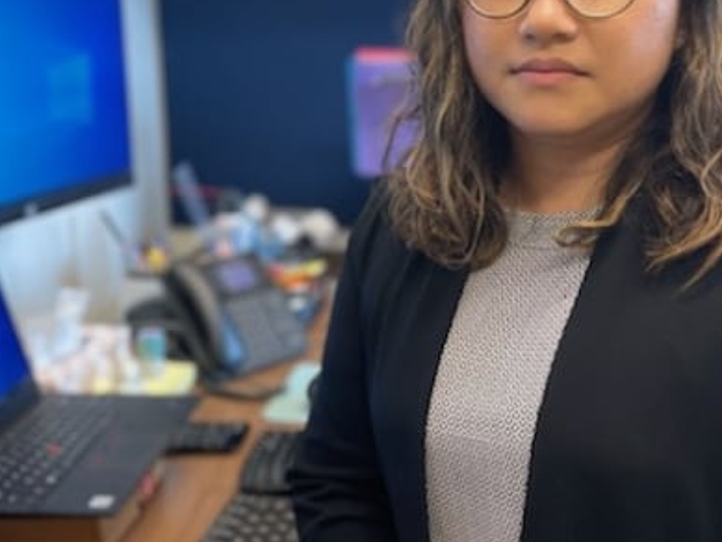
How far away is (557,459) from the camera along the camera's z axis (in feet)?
2.97

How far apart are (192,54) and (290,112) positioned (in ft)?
0.89

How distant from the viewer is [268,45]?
2.44 meters

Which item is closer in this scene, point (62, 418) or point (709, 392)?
point (709, 392)

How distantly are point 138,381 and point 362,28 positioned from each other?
1.10m

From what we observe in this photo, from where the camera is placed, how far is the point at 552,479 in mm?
910

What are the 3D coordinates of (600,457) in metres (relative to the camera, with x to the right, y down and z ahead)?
(0.20, 0.16, 0.89)

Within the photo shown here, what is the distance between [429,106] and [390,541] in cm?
46

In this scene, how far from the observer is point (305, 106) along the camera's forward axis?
96.8 inches

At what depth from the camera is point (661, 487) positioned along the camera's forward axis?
88 centimetres

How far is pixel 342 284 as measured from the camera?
1.13 m

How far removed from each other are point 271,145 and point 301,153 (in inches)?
2.9

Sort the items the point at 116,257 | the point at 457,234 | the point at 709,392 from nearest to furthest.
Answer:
the point at 709,392 → the point at 457,234 → the point at 116,257

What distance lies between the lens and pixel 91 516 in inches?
45.8

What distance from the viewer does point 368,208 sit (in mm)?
1135

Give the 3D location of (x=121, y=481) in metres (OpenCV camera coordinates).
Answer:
(-0.28, 0.25, 1.23)

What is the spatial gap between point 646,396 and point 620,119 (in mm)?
262

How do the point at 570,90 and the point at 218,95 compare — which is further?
the point at 218,95

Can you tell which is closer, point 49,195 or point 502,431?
point 502,431

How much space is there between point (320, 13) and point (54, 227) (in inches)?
33.7

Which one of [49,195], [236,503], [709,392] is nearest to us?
[709,392]

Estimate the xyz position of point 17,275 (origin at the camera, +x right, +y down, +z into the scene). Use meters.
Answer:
(-0.58, 0.01, 1.76)

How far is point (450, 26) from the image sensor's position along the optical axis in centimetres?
103
